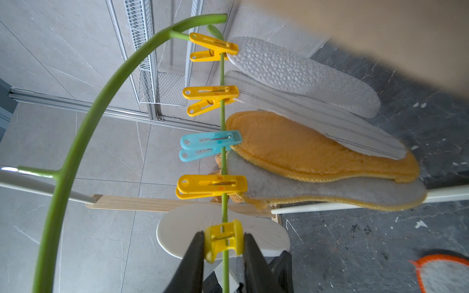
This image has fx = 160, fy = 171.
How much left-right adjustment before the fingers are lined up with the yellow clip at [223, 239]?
2 mm left

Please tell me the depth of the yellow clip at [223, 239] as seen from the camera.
about 97 mm

